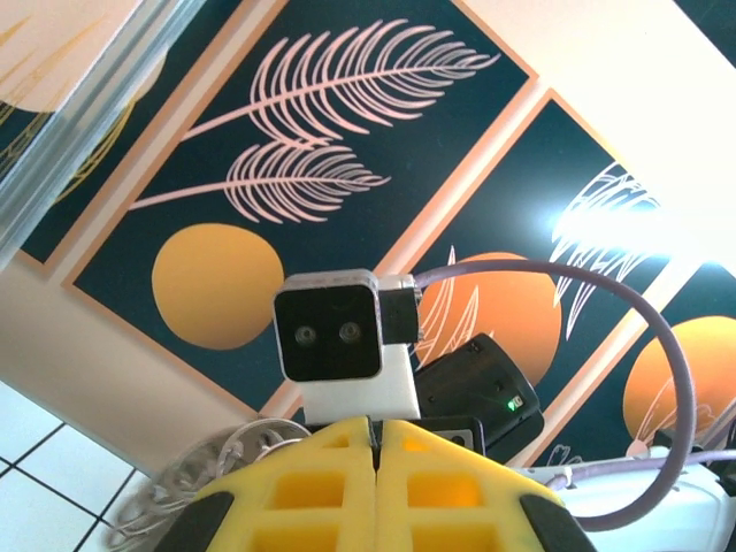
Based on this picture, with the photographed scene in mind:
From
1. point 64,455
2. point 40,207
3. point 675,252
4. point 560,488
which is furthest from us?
point 675,252

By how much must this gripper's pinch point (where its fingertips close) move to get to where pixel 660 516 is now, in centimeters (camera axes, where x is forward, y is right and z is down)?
(21.5, 20.1, 12.9)

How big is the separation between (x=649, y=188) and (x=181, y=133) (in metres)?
0.665

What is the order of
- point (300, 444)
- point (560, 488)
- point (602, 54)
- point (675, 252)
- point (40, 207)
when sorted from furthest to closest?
point (675, 252) > point (602, 54) > point (40, 207) > point (560, 488) > point (300, 444)

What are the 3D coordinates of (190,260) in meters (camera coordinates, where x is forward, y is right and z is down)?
(0.617, -0.239, -0.025)

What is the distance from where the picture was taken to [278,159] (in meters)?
0.608

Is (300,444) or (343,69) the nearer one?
(300,444)

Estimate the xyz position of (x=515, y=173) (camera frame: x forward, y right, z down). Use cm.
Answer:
(64.1, 21.2, -14.9)

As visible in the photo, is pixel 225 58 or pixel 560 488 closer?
pixel 560 488

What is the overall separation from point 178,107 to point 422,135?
1.060 feet

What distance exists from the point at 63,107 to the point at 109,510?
46.7 centimetres

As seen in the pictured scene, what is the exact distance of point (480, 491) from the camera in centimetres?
6.6

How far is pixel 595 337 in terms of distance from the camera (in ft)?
2.273

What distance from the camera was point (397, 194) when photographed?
2.070 ft

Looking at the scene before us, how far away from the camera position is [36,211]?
0.576 metres

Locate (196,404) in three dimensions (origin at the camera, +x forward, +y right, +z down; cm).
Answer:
(64.3, -24.1, 17.8)

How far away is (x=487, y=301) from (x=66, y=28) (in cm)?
60.2

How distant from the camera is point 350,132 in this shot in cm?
61.2

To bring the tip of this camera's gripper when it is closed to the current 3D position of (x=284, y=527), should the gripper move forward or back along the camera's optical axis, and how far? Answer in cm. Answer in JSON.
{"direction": "back", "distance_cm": 3.5}

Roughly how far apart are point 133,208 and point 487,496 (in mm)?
638

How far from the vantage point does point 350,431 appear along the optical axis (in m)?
0.083

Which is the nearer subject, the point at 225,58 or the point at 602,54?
the point at 225,58

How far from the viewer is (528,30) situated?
614 mm

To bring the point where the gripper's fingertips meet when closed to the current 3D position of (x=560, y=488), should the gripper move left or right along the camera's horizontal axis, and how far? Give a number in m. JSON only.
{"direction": "right", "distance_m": 0.134}

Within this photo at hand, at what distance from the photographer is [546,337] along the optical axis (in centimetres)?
68.5

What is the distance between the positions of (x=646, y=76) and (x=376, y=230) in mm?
442

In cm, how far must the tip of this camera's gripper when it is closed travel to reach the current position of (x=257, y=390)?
59.4
